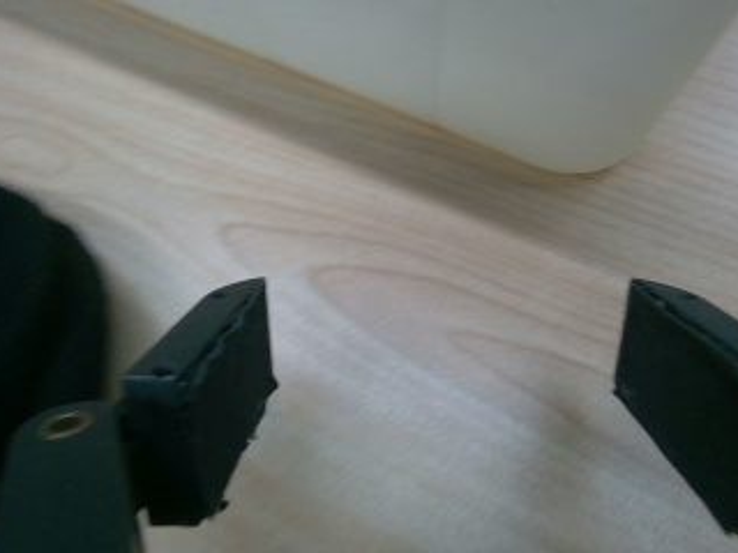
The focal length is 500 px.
Q: How far off is point [381, 316] from whoever took this picture?
A: roughly 12.5 cm
Q: Give the depth of point [423, 148] relative to the camera.
A: roughly 14.9 cm
Q: For this photo, is point [354, 284] or point [227, 443] closer to the camera?
A: point [227, 443]
